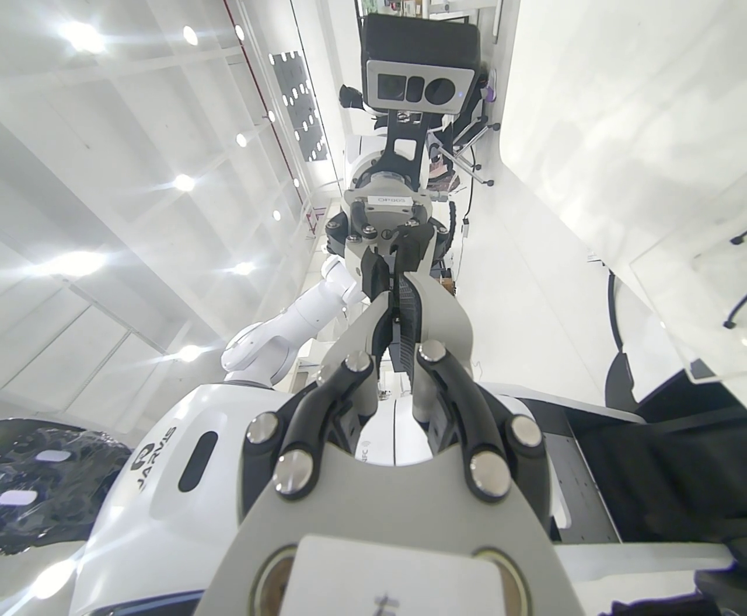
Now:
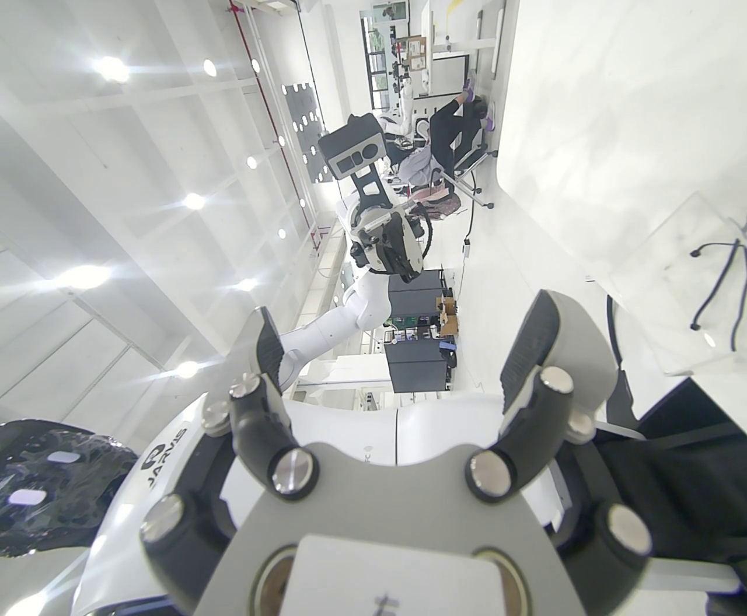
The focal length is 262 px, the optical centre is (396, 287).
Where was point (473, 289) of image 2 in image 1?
[472, 269]
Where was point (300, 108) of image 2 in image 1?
[289, 79]
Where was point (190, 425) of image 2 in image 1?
[180, 423]
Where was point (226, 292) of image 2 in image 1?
[224, 276]
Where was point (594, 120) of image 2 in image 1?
[617, 81]
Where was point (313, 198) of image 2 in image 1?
[307, 177]
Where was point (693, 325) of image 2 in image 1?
[727, 323]
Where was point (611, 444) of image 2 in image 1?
[610, 429]
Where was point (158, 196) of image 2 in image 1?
[146, 178]
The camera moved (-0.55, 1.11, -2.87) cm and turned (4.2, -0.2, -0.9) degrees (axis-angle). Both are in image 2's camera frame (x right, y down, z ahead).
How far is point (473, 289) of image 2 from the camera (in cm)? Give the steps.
Match in image 1: (472, 269)
Lens distortion: small
With the camera's turn undone = (472, 269) rotated by (-4.2, 0.2, 0.9) degrees = (473, 289)
Parallax in x = 473 - 473 = 0 px, too small to triangulate
Depth ≈ 358.6 cm
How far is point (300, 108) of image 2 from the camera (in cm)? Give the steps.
Match in image 1: (289, 79)
Lens distortion: small
With the camera's turn undone = (289, 79) rotated by (-4.2, 0.2, 0.9) degrees = (299, 107)
Parallax in x = 299 - 300 = -1 px, too small to triangulate
Depth ≈ 598.1 cm
